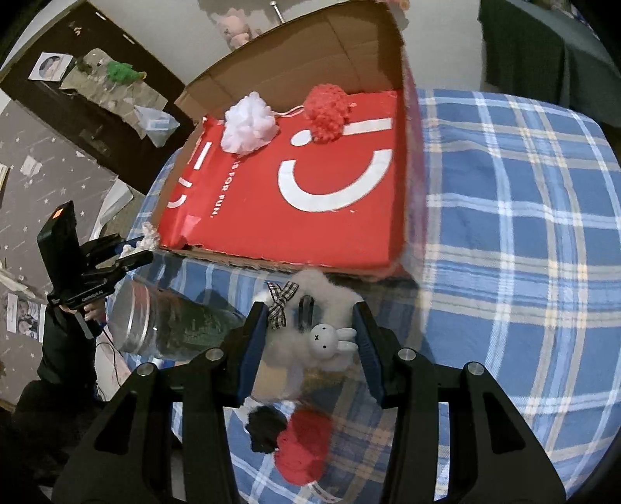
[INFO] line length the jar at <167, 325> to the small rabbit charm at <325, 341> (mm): 119
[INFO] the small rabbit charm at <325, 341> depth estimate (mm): 100
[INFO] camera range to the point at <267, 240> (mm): 254
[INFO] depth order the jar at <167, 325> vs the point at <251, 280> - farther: point at <251, 280>
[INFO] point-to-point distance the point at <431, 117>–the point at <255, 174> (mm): 238
